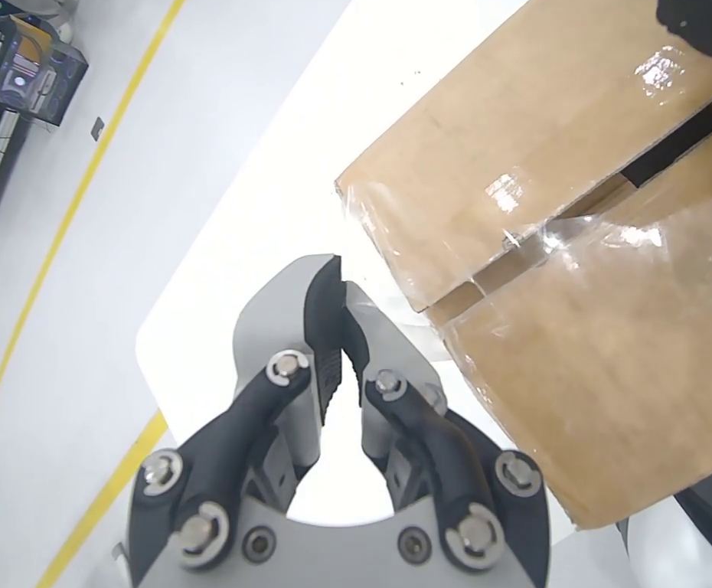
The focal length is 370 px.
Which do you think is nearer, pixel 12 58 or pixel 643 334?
pixel 643 334

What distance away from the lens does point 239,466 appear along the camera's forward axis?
2.75 inches

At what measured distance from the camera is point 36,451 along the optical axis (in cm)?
208.5

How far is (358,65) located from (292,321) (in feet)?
1.555

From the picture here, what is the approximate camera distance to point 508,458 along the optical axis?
75mm

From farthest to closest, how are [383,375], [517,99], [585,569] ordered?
[585,569], [517,99], [383,375]

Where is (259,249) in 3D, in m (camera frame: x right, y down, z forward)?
(-0.141, -0.064, 0.525)

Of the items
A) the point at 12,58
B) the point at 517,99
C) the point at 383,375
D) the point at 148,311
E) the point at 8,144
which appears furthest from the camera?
the point at 8,144

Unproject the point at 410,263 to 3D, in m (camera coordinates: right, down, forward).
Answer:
(0.031, -0.017, 0.206)

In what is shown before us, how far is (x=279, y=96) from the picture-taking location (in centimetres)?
131.7

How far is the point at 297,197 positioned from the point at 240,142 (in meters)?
1.077

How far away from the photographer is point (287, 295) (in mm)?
108

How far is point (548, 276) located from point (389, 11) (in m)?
0.449

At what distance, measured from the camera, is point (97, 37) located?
6.645 feet

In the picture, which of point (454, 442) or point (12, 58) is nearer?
point (454, 442)

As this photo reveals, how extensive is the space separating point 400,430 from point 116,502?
7.174 feet

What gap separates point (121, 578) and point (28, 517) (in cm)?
109.2

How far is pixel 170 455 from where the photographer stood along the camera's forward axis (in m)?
0.070

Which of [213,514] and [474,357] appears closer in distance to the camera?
[213,514]

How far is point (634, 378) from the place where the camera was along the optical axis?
0.501ft

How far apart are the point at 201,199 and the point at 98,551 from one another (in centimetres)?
183.5

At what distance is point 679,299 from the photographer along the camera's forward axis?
147 millimetres

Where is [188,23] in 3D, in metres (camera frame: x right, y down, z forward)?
(-0.786, -1.274, 1.604)
